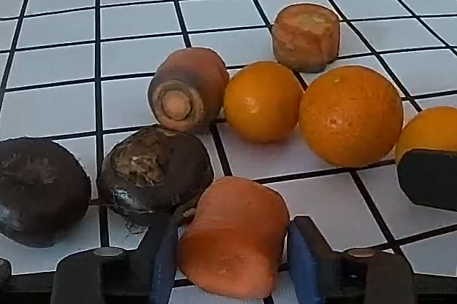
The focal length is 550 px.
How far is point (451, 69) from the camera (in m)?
0.269
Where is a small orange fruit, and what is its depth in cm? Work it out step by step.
Pixel: (350, 112)
Opposite edges: (299, 116), (403, 116)
Apparent span = 403 - 299 = 104 px
Real span ≈ 3.8 cm
Distance from the camera = focal length · real span / apparent span = 550 · 3.8 / 104 = 20.1 cm
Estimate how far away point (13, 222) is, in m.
0.155
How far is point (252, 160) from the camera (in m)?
0.208
